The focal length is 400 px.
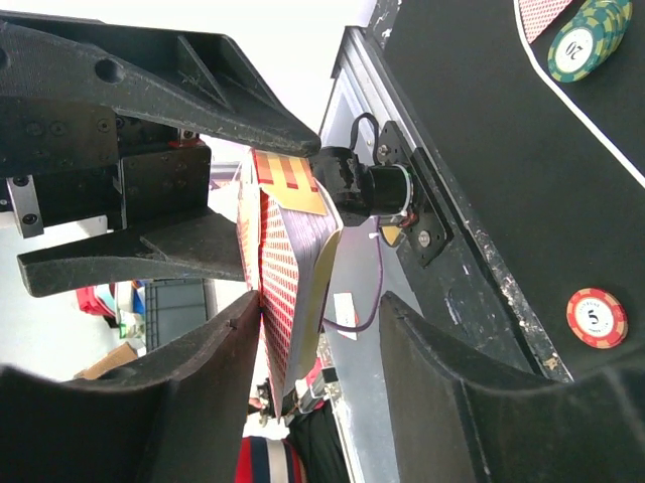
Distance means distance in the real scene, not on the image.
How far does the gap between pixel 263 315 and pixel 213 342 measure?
5.4 centimetres

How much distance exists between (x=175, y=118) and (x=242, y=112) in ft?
0.084

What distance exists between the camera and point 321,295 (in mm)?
120

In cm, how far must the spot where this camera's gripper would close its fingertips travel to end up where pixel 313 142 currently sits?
6.1

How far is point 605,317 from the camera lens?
265mm

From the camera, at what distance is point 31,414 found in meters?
0.035

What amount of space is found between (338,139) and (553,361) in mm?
517

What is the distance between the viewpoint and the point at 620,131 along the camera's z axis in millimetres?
259

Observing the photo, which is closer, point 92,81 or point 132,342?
point 92,81

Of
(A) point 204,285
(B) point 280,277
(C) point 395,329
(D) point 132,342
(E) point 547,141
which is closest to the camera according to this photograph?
(C) point 395,329

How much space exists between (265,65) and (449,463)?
0.693m

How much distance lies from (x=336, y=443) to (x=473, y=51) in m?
0.890

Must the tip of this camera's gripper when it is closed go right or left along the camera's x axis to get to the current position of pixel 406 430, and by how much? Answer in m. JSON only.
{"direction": "right", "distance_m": 0.021}

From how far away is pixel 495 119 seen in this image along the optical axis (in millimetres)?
361

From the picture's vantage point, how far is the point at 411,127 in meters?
0.492

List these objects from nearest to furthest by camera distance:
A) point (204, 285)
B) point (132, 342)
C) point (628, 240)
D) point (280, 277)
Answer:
point (280, 277) → point (628, 240) → point (132, 342) → point (204, 285)

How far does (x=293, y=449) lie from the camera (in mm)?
1086

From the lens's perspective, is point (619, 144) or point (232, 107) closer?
point (232, 107)

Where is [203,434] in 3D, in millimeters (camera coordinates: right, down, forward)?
(-22, 35, 72)

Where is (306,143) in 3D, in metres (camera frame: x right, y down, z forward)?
(-0.006, -0.040, 0.154)

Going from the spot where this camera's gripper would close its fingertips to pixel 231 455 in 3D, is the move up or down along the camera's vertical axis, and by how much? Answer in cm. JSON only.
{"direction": "down", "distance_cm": 3.0}

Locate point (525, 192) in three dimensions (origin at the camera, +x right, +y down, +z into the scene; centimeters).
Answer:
(17.3, -4.5, 33.6)

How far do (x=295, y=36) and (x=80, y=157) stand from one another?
552 millimetres

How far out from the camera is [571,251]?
298mm

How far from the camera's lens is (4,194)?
0.167 metres

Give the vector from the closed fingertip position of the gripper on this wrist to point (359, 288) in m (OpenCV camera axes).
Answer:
(0.064, 0.053, 0.529)

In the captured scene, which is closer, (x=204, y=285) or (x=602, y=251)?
(x=602, y=251)
